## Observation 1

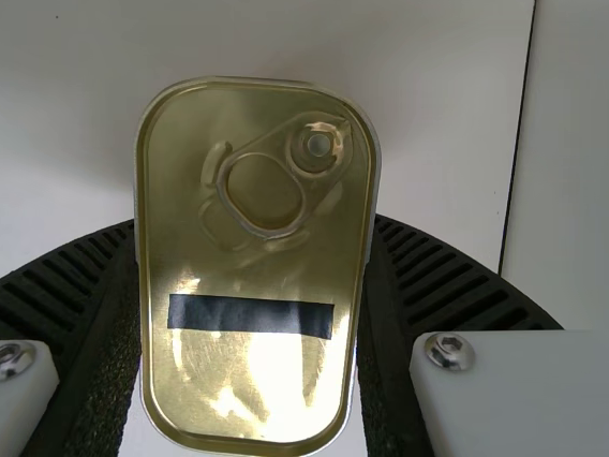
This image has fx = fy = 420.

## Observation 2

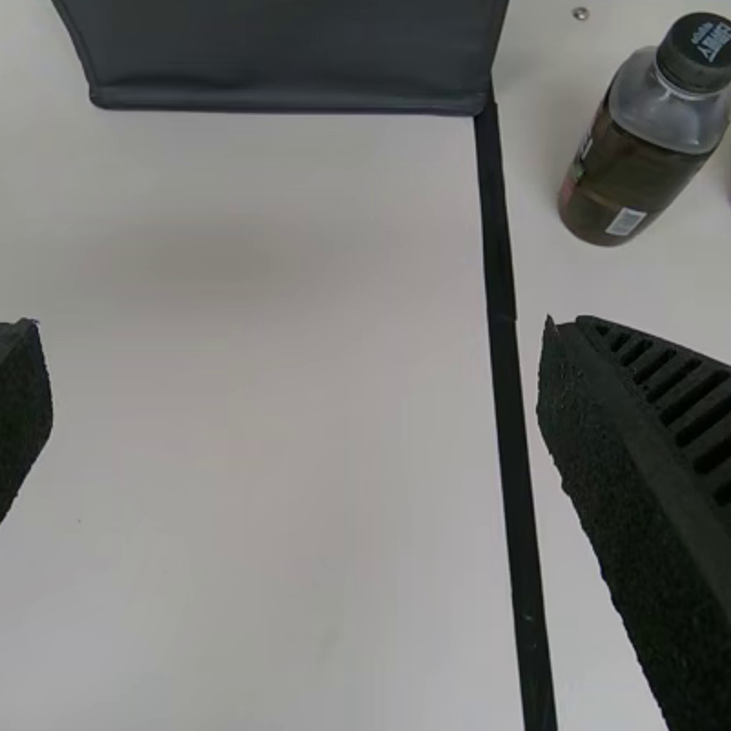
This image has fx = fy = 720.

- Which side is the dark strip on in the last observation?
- right
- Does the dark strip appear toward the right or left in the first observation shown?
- left
